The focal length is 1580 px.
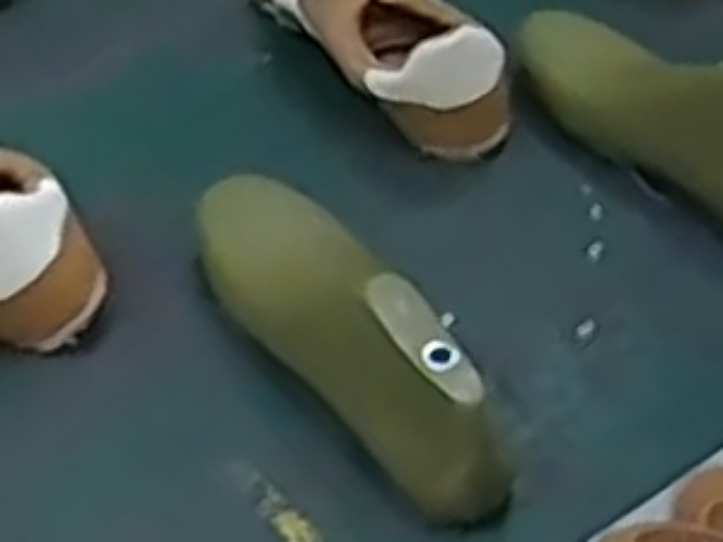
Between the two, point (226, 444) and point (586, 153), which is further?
point (586, 153)

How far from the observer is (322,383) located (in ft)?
2.482

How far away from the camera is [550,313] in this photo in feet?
2.782

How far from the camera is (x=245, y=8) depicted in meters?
1.042

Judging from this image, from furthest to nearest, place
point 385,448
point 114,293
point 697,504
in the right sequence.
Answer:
1. point 114,293
2. point 385,448
3. point 697,504

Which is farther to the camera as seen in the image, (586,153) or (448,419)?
(586,153)

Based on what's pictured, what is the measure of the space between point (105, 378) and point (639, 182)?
1.033 feet

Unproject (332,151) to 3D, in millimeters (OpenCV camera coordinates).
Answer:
(-16, -68, 908)

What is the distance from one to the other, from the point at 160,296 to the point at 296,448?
128mm

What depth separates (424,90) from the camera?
35.18 inches

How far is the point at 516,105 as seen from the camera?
0.938m

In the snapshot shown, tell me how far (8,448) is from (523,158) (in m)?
0.334

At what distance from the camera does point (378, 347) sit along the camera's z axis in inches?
27.89

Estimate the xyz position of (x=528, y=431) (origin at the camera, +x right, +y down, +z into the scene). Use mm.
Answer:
(83, 80, 780)

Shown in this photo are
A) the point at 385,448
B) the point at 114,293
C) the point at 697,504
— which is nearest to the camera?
the point at 697,504

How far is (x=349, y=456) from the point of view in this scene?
77.6 cm

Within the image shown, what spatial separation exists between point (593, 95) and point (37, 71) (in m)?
0.343

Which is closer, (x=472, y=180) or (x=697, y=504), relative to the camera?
(x=697, y=504)

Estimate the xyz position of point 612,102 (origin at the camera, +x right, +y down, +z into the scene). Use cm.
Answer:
(14.1, -9.5, 88.2)

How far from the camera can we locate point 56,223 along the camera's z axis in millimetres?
792

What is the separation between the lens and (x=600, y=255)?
872 mm

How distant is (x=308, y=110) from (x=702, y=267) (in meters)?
0.244

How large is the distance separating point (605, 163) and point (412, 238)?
4.86 inches
